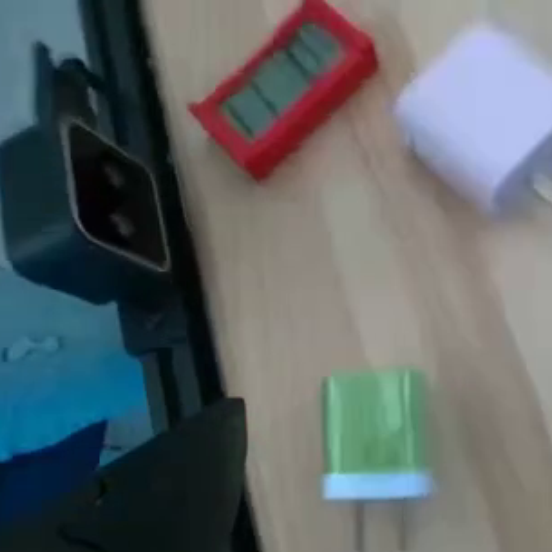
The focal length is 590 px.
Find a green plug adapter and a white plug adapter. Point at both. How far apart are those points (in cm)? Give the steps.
Green plug adapter: at (373, 431), depth: about 16.0 cm
White plug adapter: at (491, 113), depth: about 17.1 cm
Difference in the image plane: about 9.7 cm
Depth difference = 17.1 - 16.0 = 1.1 cm
Straight-line distance = sqrt(difference in the image plane^2 + depth difference^2) = sqrt(9.7^2 + 1.1^2) = 9.8 cm
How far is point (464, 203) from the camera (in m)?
0.20
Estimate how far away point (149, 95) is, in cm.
23.7
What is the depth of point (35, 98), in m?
0.19
